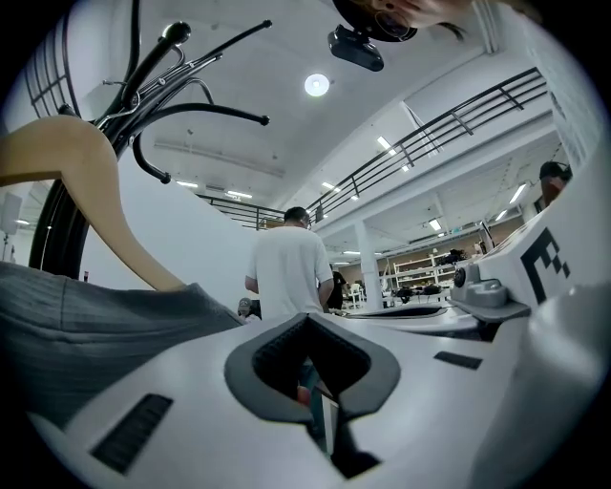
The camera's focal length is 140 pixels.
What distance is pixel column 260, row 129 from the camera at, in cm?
Estimated at 342.7cm.
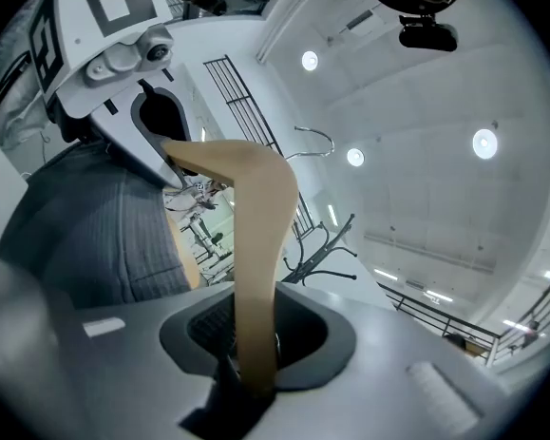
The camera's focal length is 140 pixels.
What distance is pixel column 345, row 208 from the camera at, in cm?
Estimated at 525.2cm.
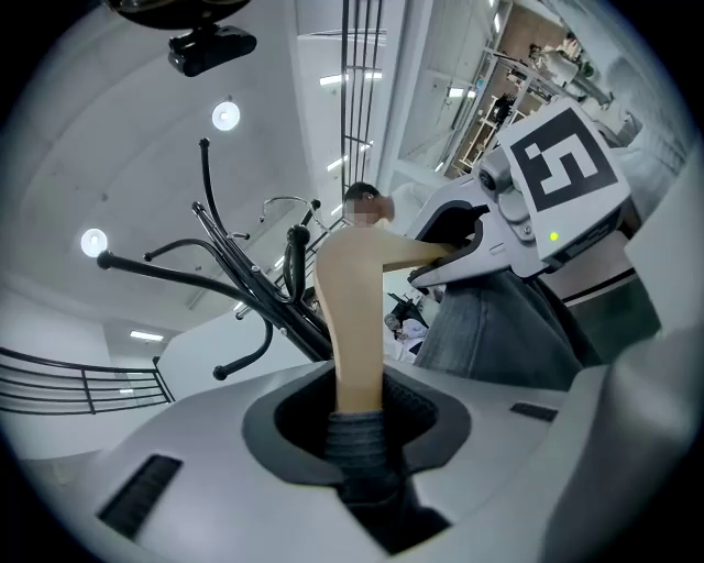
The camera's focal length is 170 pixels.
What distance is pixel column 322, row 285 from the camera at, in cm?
Estimated at 10.5cm.
